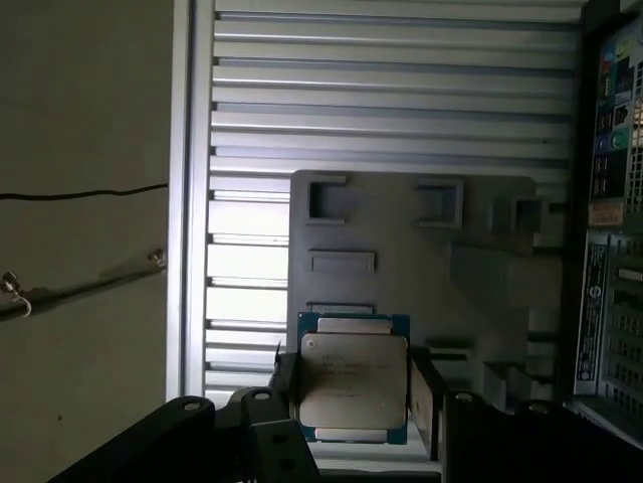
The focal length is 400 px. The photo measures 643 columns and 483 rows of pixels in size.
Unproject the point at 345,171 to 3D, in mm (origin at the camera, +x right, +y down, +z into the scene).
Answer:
(20, -66, 352)

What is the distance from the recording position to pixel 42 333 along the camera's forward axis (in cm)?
122.4

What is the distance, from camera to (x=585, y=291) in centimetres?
33.9

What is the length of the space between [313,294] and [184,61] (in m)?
0.24

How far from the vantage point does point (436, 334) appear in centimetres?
35.7

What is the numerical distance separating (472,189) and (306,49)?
193mm

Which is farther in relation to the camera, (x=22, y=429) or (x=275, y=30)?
(x=22, y=429)

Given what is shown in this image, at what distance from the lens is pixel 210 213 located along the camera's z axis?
36.1 cm

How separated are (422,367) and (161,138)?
3.979 ft

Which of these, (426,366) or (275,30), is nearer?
(426,366)

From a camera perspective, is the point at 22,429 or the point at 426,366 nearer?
the point at 426,366

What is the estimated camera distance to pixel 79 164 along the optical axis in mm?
1192

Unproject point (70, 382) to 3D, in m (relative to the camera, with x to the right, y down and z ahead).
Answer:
(-0.789, 0.428, 1.231)

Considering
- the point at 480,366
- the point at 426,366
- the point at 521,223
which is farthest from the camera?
the point at 480,366

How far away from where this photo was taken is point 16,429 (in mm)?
1243

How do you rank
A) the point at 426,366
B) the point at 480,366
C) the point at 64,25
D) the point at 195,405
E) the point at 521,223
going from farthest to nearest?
the point at 64,25 > the point at 480,366 > the point at 521,223 > the point at 426,366 > the point at 195,405

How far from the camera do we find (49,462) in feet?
4.09

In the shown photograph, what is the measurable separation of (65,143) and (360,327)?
134.2 cm

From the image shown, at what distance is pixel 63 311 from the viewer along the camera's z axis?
1.22 meters

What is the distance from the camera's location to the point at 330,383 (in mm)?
156

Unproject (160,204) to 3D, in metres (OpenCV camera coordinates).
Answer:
(-0.488, -0.125, 1.191)

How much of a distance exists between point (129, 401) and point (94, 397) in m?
0.11

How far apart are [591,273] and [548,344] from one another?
75 millimetres
